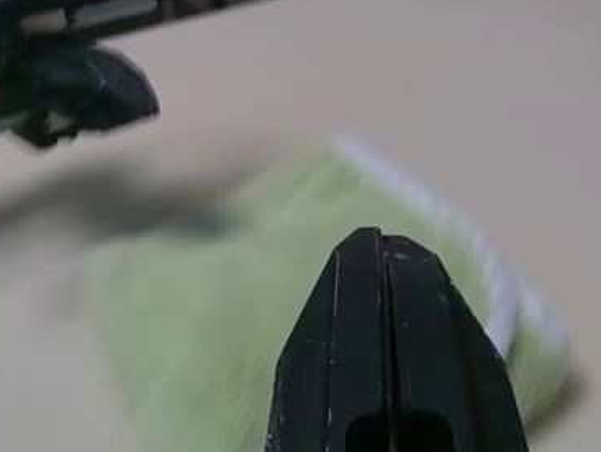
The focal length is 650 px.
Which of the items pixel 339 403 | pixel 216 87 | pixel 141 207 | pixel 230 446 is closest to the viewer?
pixel 339 403

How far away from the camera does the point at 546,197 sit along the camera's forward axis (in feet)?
1.064

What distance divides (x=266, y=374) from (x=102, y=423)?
0.207 feet

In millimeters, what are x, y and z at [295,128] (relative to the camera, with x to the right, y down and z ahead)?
(-3, -64, 425)

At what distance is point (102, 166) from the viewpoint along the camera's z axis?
1.374 ft

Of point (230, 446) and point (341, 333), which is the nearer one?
point (341, 333)

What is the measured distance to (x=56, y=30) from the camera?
0.277 meters

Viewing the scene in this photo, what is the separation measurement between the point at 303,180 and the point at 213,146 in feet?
0.320

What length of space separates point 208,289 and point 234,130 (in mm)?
177

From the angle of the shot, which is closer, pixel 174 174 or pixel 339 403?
pixel 339 403

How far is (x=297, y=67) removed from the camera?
52.3 centimetres

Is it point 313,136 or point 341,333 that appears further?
point 313,136

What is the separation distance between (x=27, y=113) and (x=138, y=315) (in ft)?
0.322

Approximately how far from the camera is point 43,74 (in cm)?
26.4

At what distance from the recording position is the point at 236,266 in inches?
11.48

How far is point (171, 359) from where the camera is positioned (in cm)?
25.6

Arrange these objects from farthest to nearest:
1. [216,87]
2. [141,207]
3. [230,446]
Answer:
[216,87] → [141,207] → [230,446]

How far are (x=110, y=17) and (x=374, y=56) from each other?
10.60 inches

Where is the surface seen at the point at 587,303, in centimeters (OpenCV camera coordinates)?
(11.5, 3.1, 25.8)

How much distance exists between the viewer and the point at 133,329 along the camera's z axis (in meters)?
0.277

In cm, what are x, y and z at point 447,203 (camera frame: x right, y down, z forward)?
(7.5, -1.1, 32.9)

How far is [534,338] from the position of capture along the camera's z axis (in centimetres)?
22.6

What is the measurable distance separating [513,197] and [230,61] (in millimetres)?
312
